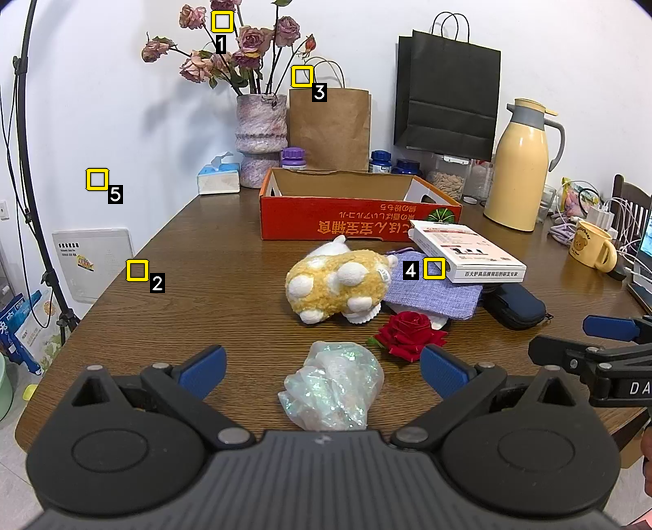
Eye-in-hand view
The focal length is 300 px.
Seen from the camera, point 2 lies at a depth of 362 mm.
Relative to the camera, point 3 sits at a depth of 683 mm.
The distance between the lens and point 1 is 581 mm.
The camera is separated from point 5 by 772 mm.
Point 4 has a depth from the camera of 323 mm.
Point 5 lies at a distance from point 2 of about 715 mm.
